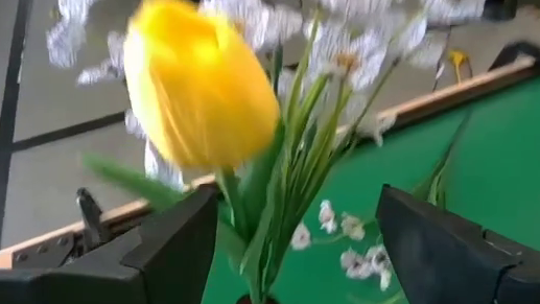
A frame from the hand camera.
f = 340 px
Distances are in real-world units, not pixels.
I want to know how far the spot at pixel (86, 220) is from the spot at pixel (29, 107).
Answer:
Roughly 1.70 m in a straight line.
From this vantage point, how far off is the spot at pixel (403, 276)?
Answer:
Around 0.09 m.
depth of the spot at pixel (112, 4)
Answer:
The depth is 2.28 m.
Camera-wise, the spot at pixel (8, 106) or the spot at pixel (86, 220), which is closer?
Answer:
The spot at pixel (86, 220) is in front.
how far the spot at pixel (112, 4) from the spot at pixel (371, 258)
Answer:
I get 2.52 m.
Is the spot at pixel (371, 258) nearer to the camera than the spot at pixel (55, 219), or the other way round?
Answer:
The spot at pixel (371, 258) is closer to the camera.
